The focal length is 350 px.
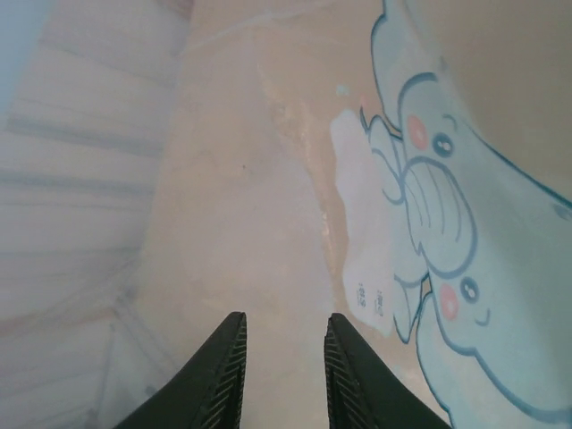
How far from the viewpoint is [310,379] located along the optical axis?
333mm

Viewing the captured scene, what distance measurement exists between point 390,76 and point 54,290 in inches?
22.13

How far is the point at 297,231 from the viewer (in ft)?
1.150

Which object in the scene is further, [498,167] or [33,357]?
[33,357]

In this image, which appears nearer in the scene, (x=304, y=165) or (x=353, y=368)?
(x=353, y=368)

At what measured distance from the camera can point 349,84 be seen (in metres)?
0.317

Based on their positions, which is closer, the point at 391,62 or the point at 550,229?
the point at 550,229

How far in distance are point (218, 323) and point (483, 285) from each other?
0.981ft

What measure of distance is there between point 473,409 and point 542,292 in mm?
94

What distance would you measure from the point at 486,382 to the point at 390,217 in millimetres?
132

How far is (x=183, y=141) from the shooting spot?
49.3 centimetres

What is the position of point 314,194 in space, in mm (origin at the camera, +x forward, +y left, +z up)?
(338, -29, 17)

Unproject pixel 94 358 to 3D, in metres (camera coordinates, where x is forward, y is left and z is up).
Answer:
(0.627, 0.341, -0.263)

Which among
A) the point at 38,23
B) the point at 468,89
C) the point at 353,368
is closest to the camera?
the point at 353,368

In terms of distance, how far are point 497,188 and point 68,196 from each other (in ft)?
1.757

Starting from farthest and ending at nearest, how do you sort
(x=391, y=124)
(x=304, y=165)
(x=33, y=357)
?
(x=33, y=357) > (x=304, y=165) > (x=391, y=124)

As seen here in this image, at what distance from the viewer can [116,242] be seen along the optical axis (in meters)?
0.586

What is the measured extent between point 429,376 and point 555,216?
14.1cm

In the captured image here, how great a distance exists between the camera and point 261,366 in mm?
376

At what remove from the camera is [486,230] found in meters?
0.239

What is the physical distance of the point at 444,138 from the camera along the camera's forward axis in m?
0.260

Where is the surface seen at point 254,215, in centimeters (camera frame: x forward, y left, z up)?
(39.2, 3.3, -0.4)

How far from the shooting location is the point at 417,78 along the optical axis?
0.903ft
